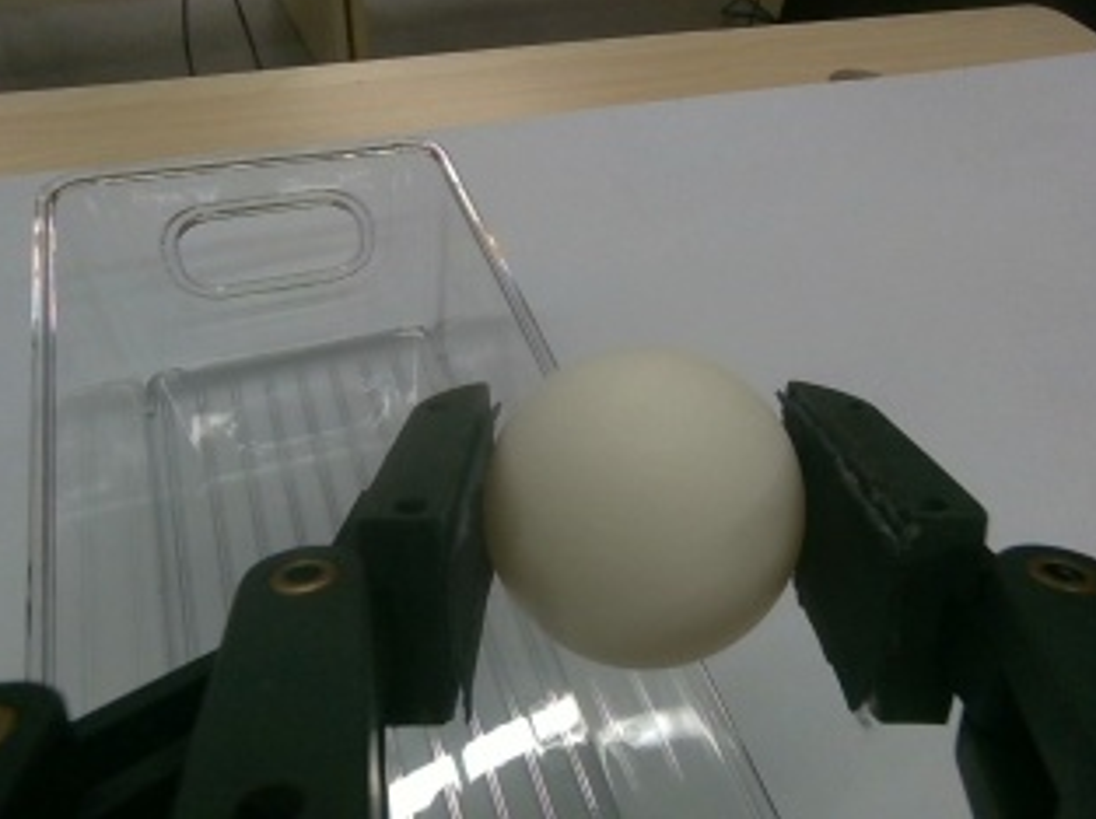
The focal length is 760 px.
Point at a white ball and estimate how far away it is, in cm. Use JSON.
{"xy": [642, 477], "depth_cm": 7.3}
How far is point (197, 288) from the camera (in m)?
0.221
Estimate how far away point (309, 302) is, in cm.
24.1
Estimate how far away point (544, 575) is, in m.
0.084
